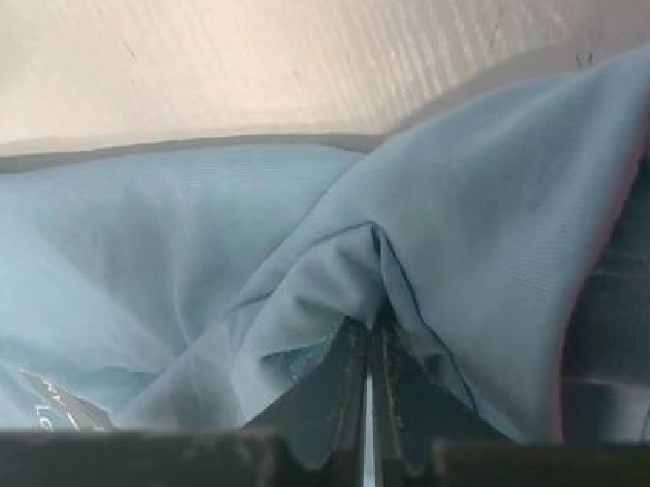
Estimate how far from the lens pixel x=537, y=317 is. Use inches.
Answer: I'd estimate 4 in.
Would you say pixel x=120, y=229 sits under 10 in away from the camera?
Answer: yes
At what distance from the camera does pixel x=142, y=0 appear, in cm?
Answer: That's 15 cm.
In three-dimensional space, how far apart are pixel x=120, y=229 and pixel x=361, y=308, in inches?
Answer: Roughly 5 in.
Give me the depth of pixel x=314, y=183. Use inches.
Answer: Looks like 6 in.
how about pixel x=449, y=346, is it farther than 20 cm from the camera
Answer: no
